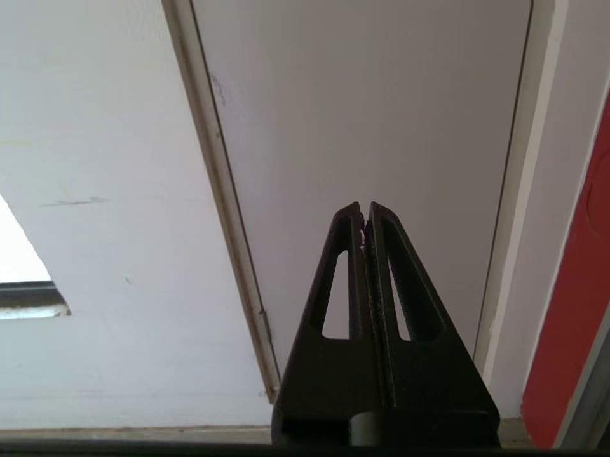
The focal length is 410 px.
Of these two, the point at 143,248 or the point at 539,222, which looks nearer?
the point at 539,222

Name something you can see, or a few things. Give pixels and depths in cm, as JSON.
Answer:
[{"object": "plain grey-white panel door", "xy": [364, 115], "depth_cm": 72.7}]

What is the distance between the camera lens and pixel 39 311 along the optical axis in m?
1.080

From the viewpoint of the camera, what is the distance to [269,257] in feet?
3.037

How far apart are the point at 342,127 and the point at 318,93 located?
0.073m

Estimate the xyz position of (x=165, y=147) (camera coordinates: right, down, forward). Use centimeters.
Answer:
(-25.0, -14.7, 76.6)

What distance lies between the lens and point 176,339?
3.464 ft

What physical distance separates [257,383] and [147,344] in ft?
1.003

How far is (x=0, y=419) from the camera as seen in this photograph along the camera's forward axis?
4.478 feet

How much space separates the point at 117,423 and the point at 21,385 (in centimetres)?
29.3

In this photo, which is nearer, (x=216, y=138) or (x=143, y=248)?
(x=216, y=138)

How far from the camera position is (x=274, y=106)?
0.737 metres

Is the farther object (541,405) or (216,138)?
(541,405)

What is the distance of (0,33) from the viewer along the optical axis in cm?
68.6

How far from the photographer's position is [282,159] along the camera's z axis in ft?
2.595

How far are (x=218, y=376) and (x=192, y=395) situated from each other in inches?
4.99

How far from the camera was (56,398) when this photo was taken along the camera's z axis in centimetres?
126.7

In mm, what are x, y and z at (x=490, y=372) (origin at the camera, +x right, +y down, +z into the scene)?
(470, 364, 1009)
